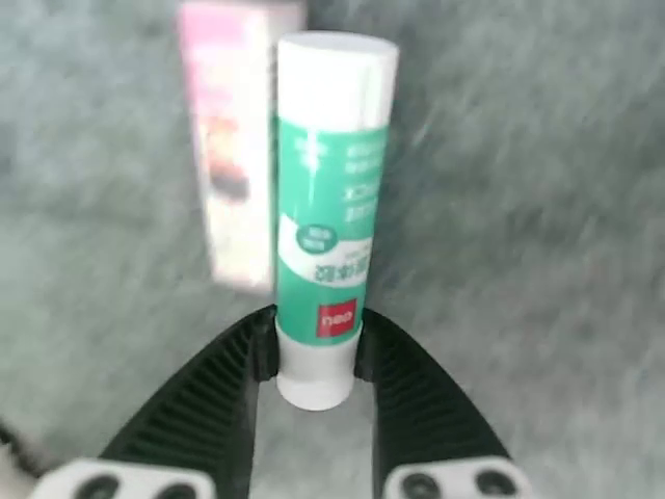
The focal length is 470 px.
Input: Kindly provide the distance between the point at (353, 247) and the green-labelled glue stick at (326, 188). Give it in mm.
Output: 15 millimetres
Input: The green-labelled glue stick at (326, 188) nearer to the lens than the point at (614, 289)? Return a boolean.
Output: True
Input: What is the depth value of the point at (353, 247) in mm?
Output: 94 millimetres
